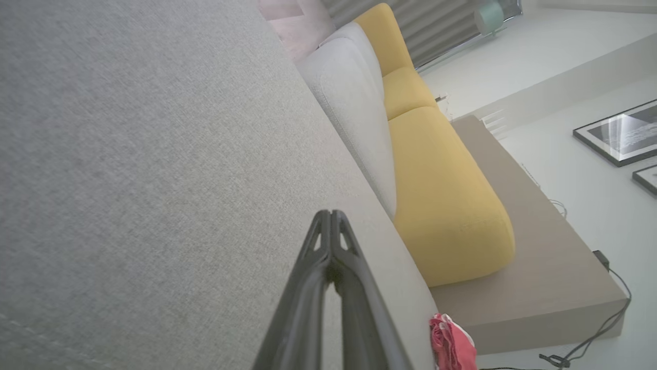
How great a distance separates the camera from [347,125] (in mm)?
696

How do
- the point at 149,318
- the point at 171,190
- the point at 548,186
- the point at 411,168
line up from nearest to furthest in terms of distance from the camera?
the point at 149,318 → the point at 171,190 → the point at 411,168 → the point at 548,186

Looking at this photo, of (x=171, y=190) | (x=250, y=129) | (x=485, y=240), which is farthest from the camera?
(x=485, y=240)

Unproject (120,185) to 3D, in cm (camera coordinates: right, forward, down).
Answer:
(-11.8, 14.0, 0.5)

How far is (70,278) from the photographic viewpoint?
115 millimetres

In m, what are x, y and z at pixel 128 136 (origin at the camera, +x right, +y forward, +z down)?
(-0.121, 0.150, -0.025)

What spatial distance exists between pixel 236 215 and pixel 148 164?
0.071 m

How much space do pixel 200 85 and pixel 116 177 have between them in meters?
0.108

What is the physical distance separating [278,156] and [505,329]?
0.948m

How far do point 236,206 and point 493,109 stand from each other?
214.3 centimetres

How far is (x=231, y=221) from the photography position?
19.2 centimetres

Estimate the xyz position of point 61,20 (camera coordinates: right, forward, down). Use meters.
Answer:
(-0.159, 0.140, -0.094)

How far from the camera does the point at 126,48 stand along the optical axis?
0.168 m

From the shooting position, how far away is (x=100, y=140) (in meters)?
0.138

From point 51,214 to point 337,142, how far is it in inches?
15.17

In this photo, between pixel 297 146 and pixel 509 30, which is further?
pixel 509 30

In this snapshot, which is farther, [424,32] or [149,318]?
[424,32]

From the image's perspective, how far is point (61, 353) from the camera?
0.107m

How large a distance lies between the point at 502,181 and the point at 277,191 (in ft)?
4.434

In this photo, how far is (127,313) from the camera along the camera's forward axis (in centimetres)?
13.0

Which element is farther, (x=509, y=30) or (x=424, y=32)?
(x=424, y=32)

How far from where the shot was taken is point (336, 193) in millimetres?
355

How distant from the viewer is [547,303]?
2.446 feet
